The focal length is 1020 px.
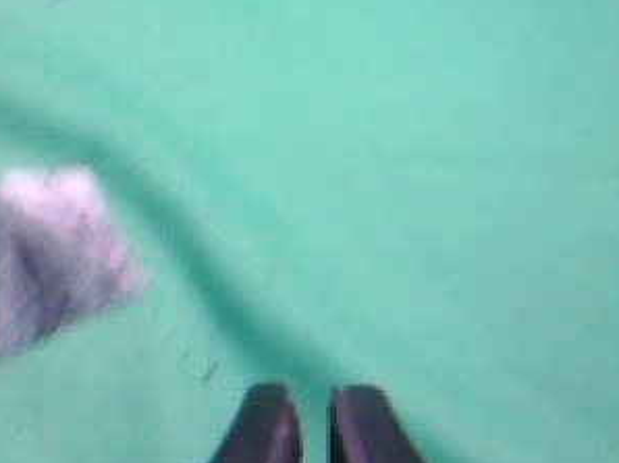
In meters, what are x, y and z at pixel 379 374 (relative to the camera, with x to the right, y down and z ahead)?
(0.024, 0.049, 0.355)

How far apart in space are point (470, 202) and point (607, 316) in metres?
0.065

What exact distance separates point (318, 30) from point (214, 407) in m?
0.173

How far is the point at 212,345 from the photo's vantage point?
36.3cm

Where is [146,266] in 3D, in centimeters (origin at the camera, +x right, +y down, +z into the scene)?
(-6.0, 1.3, 37.9)

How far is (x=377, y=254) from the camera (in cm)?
37.9

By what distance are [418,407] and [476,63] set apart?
0.154 metres

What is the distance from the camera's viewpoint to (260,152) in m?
0.403

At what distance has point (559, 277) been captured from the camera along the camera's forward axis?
372 mm

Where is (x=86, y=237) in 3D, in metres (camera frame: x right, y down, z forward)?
(-0.078, 0.002, 0.359)

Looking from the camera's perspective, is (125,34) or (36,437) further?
(125,34)

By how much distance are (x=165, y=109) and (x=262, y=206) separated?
6.3 cm

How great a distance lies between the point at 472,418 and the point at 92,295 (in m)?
0.139

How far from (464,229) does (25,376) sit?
16.6cm

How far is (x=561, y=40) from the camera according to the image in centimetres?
42.9

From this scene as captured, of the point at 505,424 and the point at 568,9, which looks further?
the point at 568,9

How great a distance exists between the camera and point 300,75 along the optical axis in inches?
16.64

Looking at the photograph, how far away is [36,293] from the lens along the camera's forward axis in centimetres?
35.9

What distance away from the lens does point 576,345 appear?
0.359m

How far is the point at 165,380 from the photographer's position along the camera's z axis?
1.170 feet

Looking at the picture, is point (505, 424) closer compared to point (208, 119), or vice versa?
point (505, 424)
